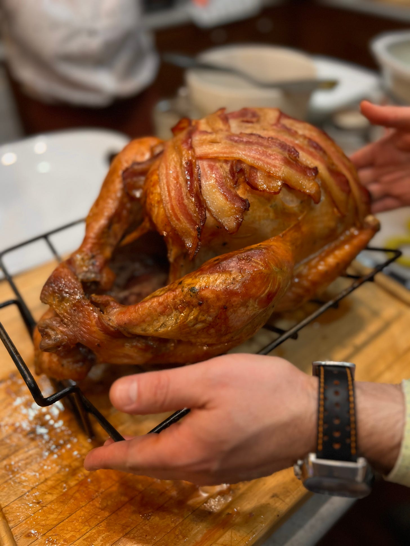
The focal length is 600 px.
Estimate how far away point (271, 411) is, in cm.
49.9
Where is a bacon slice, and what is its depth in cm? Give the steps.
Pixel: (260, 157)
Edge pixels: (193, 134), (319, 186)
Apparent size = √((319 − 193)² + (186 − 134)²) = 136 px
Physical size ≈ 13.8 cm
Distance from the camera = focal length × physical size ÷ apparent size = 600 × 13.8 ÷ 136 = 60.9 cm
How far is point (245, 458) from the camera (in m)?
0.49
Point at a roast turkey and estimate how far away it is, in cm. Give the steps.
Pixel: (204, 242)
Edge pixels: (37, 345), (346, 157)
Apparent size = √((346 − 37)² + (345 − 157)²) = 362 px
Physical size ≈ 36.5 cm
Distance from the camera = focal length × physical size ÷ apparent size = 600 × 36.5 ÷ 362 = 60.5 cm
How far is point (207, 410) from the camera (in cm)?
49.4
